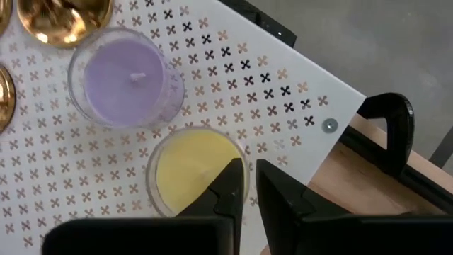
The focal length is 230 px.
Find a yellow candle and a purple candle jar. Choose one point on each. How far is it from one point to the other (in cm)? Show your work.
Yellow candle: at (200, 151), depth ~ 11.7 cm
Purple candle jar: at (126, 84), depth ~ 12.3 cm
Offset in the image plane ~ 5.4 cm
Depth offset = 12.3 - 11.7 = 0.6 cm
Total distance = sqrt(offset in the image plane**2 + depth offset**2) = sqrt(5.4**2 + 0.6**2) = 5.4 cm
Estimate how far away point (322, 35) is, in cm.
111.7
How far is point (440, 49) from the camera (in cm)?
109.8
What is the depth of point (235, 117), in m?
0.154
